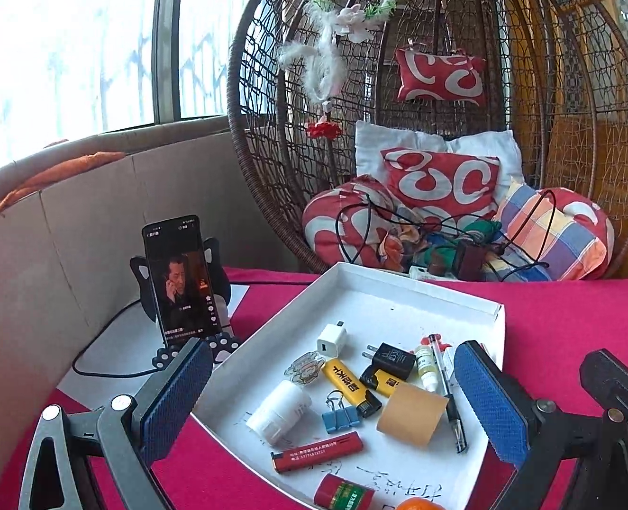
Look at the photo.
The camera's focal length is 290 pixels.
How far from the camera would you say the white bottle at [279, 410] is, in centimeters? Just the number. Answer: 22.6
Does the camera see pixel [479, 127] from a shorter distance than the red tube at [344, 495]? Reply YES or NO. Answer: NO.
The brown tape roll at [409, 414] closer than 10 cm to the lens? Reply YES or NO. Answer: NO.
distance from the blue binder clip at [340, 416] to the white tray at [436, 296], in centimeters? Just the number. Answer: 21.4
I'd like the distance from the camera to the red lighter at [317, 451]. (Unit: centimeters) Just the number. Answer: 20.6
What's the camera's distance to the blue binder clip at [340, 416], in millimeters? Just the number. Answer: 239
